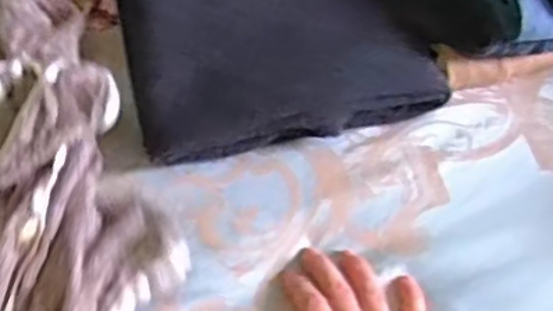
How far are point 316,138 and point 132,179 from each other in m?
0.16

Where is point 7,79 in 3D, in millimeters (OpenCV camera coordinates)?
(-221, -62, 625)

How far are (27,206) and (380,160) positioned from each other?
29.4cm

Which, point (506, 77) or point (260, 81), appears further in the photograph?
point (506, 77)

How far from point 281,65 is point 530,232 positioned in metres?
0.24

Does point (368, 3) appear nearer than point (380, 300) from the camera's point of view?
No

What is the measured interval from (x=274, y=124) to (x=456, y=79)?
18.6cm

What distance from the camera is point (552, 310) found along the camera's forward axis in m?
0.62

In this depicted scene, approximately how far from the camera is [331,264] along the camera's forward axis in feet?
2.04

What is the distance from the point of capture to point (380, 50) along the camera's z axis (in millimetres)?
691

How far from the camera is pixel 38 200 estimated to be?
0.57 m

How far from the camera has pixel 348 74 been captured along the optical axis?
2.219 feet

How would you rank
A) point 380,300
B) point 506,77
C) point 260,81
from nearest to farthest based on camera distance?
1. point 380,300
2. point 260,81
3. point 506,77

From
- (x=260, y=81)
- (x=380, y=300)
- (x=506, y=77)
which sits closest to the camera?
(x=380, y=300)

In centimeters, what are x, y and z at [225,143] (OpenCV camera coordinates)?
(-4.2, -1.0, 64.9)

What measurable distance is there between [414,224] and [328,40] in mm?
173

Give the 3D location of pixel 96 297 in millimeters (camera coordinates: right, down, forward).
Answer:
(-129, 103, 559)

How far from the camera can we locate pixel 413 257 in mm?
636

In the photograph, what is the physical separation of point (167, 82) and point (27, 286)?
20.6 centimetres

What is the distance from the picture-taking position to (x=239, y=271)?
0.62 m

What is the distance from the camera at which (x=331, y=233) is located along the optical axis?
64.2 cm

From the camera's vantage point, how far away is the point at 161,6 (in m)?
0.68

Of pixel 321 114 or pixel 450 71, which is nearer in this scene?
pixel 321 114
